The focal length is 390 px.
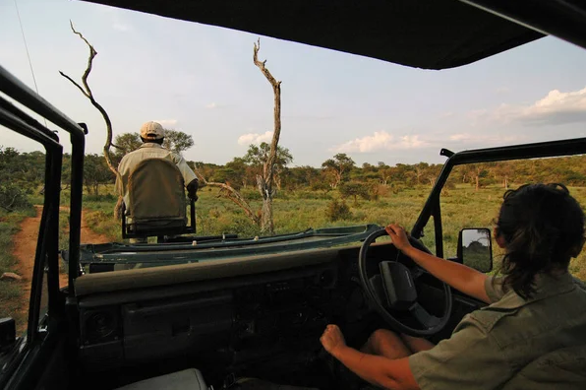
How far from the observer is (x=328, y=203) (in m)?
22.3

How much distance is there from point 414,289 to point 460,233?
0.55 meters

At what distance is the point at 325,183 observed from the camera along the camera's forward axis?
32311 millimetres

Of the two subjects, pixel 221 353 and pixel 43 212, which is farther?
pixel 221 353

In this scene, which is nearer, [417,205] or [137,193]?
[137,193]

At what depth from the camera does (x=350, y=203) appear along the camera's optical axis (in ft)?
79.7

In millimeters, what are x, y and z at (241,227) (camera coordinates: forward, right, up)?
(13001, -1718, -1098)

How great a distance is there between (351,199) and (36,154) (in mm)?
24810

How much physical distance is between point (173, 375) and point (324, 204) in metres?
21.6

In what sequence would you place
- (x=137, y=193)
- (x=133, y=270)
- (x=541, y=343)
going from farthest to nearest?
(x=137, y=193), (x=133, y=270), (x=541, y=343)

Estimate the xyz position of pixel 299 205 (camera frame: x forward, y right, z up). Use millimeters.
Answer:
(22891, 377, -608)

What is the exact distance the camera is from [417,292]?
97.1 inches

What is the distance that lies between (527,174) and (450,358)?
13.2 meters

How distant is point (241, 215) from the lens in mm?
16673

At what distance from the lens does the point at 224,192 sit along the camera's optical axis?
14.8 meters

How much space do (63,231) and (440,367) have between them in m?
1.40

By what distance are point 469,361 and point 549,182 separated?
0.68 meters

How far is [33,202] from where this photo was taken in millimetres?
1440

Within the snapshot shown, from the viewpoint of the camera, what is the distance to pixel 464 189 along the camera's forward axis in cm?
2583

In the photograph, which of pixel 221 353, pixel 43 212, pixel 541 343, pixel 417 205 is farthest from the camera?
pixel 417 205

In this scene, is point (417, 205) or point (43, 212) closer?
point (43, 212)

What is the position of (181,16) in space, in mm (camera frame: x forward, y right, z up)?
(1692, -484, 774)

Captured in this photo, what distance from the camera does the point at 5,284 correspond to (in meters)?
3.59
